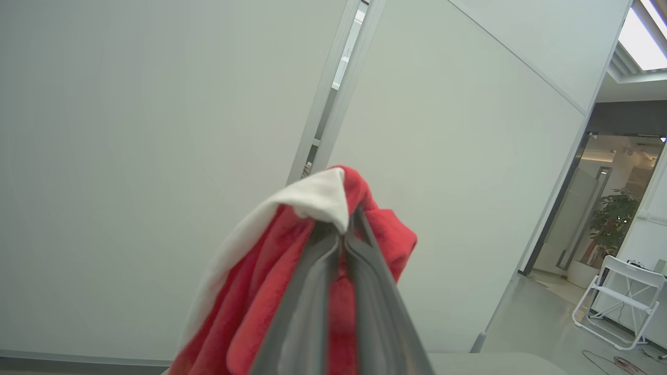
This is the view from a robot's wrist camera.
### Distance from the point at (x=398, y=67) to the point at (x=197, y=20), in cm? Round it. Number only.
48

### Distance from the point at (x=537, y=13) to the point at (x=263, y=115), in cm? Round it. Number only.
97

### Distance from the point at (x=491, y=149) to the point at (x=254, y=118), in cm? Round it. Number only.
77

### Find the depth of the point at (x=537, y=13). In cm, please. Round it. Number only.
81

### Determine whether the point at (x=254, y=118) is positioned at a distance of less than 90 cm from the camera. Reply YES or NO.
YES.

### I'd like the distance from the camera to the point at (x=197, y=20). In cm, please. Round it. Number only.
51

